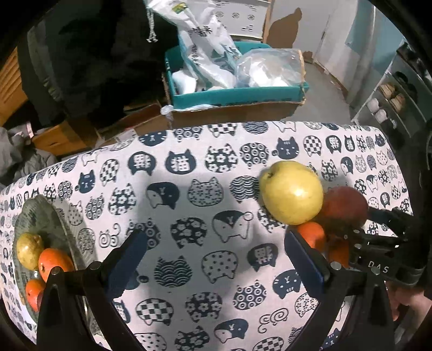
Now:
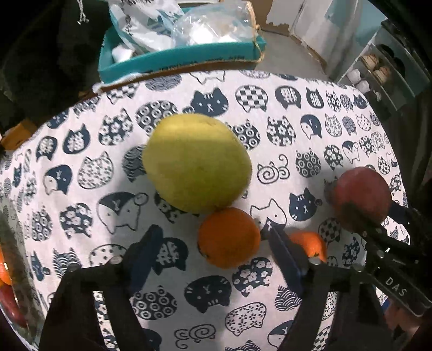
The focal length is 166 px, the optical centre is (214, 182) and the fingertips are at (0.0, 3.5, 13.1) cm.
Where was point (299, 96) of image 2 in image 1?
[340, 143]
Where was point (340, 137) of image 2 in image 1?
[365, 172]
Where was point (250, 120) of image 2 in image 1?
[312, 162]
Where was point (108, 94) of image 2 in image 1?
[210, 127]
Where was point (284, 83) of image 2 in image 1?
[331, 132]
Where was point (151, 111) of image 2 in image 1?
[251, 150]
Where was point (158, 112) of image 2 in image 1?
[256, 151]
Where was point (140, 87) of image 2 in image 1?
[238, 128]
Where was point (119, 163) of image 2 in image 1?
[227, 188]
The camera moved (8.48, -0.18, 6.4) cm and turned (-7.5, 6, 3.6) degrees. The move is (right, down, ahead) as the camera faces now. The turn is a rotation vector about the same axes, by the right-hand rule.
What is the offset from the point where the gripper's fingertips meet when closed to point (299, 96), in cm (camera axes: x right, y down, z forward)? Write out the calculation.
Match in image 1: (340, 143)
Lens distortion: too large to triangulate
Estimated depth ≈ 17.8 cm
Right of the camera ≈ 11.3 cm
Down from the camera ≈ -11.4 cm
From the fingertips = (right, down, depth) - fingertips = (11.3, -11.4, 17.8) - (0.0, 3.5, 13.1) = (11.3, -14.9, 4.7) cm
Between the fingers? no
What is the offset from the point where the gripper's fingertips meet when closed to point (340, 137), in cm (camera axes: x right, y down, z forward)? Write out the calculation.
Match in image 1: (365, 172)
Lens distortion: too large to triangulate
Estimated depth ≈ 19.0 cm
Right of the camera ≈ 18.8 cm
Down from the camera ≈ -6.7 cm
From the fingertips = (right, down, depth) - fingertips = (18.8, -6.7, 19.0) - (0.0, 3.5, 13.1) = (18.8, -10.2, 5.9) cm
Between the fingers? no
